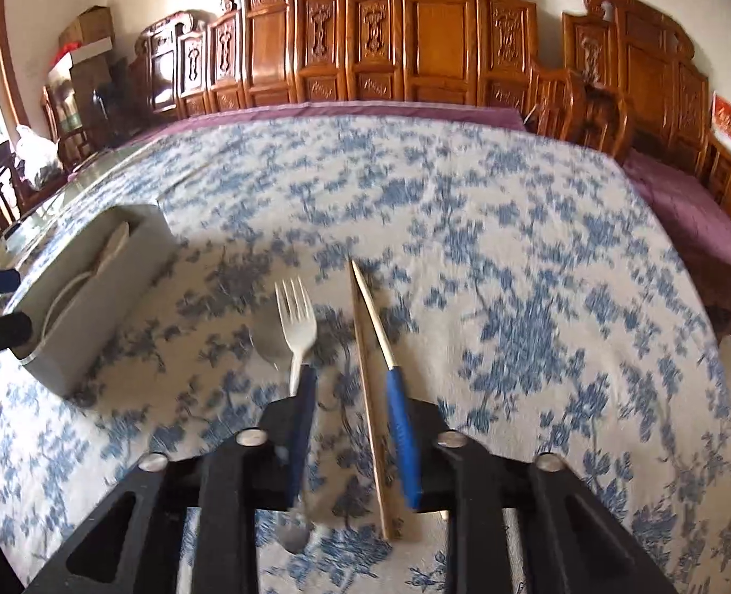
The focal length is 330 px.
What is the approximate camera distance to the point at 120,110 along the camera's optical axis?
125.7 cm

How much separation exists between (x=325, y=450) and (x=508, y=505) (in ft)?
0.404

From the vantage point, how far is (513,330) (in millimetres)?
211

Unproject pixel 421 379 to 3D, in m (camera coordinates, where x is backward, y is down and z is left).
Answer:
(-0.191, 0.050, -0.034)

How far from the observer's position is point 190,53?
1.114m

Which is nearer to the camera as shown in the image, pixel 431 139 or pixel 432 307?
pixel 432 307

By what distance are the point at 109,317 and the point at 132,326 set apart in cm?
2.5

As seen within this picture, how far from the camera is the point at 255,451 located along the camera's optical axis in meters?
0.070

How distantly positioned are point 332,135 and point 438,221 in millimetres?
299

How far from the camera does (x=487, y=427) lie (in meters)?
0.166

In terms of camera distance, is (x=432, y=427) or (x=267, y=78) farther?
(x=267, y=78)

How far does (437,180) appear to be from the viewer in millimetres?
360

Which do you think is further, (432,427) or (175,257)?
(175,257)

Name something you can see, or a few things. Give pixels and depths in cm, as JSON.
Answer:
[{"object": "fork", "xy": [295, 326], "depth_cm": 21.8}, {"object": "tray", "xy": [93, 299], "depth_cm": 20.0}]

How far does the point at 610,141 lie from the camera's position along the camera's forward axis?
21.36 inches

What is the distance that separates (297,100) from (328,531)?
140.4 cm

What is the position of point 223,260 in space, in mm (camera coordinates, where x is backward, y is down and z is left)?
(-281, -33, 131)

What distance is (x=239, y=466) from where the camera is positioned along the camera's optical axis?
6.4 cm
